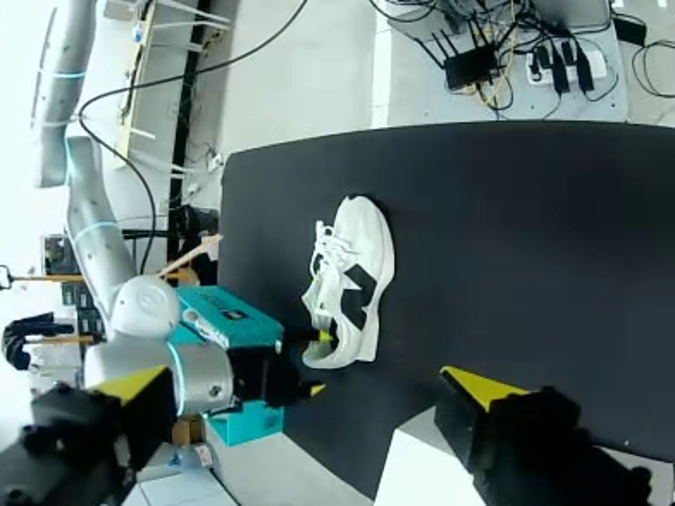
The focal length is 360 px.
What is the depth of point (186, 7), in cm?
254.6
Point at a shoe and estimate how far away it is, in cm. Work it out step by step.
Pixel: (352, 267)
Endpoints: (332, 368), (364, 199)
Apparent span = √((364 - 332)² + (368 - 199)²) = 172 px
Physical span ≈ 27.9 cm
Distance = focal length · physical span / apparent span = 360 · 27.9 / 172 = 58.4 cm
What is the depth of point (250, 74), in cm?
248.4
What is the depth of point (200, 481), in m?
2.914
